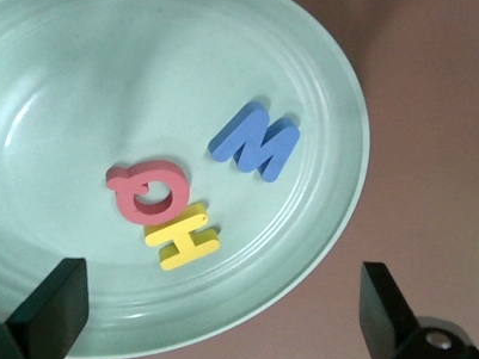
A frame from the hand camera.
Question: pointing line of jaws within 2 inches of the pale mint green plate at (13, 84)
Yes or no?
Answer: No

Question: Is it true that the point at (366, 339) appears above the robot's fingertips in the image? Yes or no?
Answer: No

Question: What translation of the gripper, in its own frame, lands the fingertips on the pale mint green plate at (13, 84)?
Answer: Left: 3.2 inches, up: 2.8 inches, forward: 0.6 inches

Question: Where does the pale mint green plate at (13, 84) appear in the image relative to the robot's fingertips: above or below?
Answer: Above

